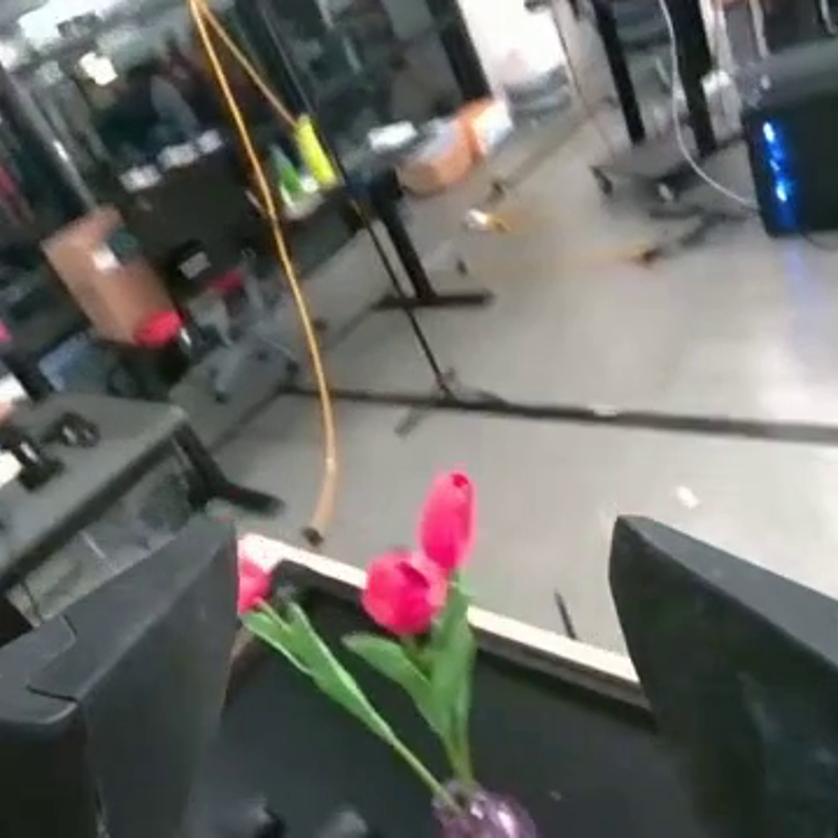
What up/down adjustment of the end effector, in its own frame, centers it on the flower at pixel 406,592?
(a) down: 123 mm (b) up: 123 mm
a
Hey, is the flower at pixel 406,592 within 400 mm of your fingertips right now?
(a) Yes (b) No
a
